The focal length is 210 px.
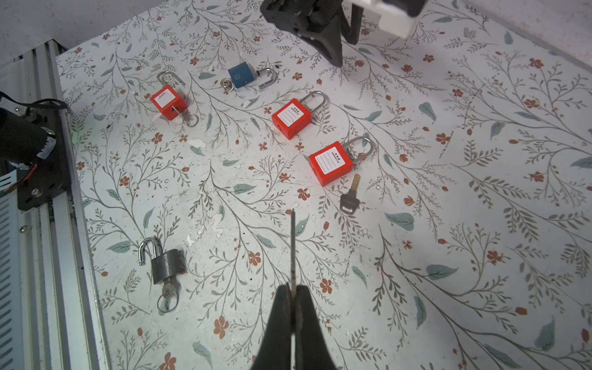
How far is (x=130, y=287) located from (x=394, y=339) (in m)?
0.306

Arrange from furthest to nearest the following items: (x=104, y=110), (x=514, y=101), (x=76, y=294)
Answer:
(x=104, y=110) > (x=514, y=101) > (x=76, y=294)

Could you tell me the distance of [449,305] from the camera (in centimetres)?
21.2

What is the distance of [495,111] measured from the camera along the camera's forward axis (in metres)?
0.286

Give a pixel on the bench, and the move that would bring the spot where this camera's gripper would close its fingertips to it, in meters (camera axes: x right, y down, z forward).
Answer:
[449,224], offset (0.181, -0.001, 0.146)

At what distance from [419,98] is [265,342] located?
35.1cm

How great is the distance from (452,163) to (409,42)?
21.6 cm

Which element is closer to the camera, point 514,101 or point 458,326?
point 458,326

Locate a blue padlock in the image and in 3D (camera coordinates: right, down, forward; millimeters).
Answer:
[240,75], at (-89, -164, 349)

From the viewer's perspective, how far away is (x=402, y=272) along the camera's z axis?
22.8 cm

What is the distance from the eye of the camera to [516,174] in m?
0.252

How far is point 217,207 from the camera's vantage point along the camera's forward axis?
28.1 centimetres

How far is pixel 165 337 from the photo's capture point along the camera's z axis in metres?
0.230

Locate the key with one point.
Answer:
(292, 244)

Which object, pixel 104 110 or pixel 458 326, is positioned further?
pixel 104 110

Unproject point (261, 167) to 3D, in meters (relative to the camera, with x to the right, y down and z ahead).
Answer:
(-0.045, -0.016, 0.296)

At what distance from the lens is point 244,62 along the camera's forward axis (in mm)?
359

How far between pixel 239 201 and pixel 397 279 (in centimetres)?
20.8

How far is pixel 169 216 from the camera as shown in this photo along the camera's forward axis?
284 millimetres

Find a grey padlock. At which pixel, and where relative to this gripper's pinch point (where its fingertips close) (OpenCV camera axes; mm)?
(166, 266), offset (-150, 46, 152)

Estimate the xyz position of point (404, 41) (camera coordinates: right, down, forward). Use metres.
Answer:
(0.189, -0.219, 0.353)
